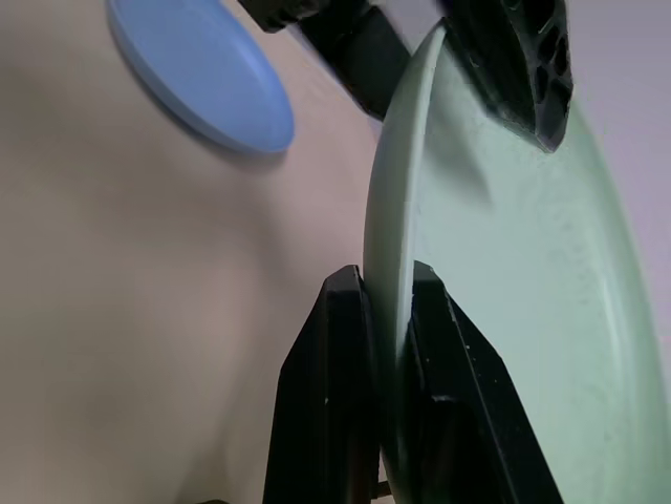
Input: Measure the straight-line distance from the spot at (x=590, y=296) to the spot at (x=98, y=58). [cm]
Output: Looks like 31.4 cm.
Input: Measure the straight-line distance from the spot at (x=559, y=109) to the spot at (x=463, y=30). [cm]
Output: Looks like 5.7 cm.
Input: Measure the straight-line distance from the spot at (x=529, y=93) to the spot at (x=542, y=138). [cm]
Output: Looks like 2.9 cm.
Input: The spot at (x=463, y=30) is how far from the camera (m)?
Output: 0.100 m or so.
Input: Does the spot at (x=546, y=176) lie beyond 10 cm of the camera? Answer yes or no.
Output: yes
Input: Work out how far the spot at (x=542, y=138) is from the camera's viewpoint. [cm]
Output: Maybe 14.0 cm.
